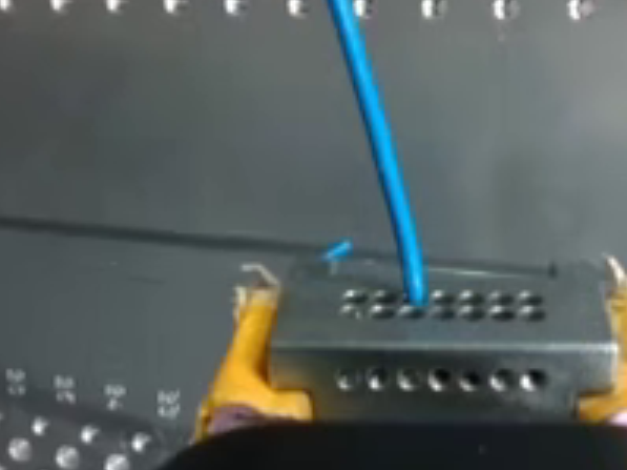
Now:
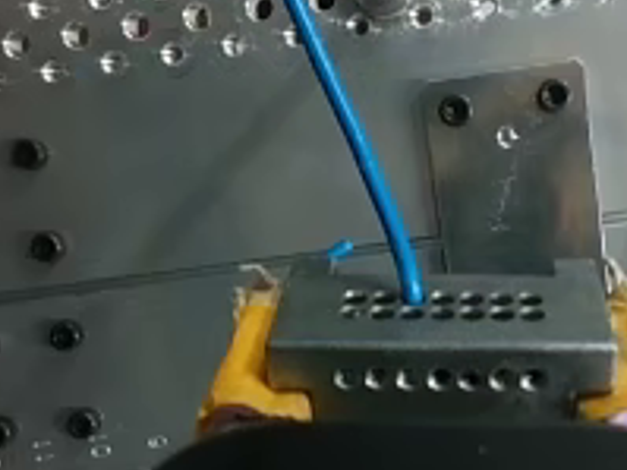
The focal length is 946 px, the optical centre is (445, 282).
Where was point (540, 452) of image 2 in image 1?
on the gripper
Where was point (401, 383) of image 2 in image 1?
moved
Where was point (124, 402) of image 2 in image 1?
out of view
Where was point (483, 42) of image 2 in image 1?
out of view
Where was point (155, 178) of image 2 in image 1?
out of view
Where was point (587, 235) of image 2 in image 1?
out of view
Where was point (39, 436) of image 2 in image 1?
out of view
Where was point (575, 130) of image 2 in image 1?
out of view
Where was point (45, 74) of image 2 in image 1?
out of view
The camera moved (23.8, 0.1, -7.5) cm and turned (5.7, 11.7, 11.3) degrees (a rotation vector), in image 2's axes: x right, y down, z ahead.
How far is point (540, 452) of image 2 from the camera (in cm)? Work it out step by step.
Match in image 1: it moves with the camera, so can't triangulate
Estimated depth ~ 8.8 cm
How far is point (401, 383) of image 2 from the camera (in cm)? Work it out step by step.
Match in image 1: it moved, so can't triangulate
Estimated depth ~ 11.9 cm
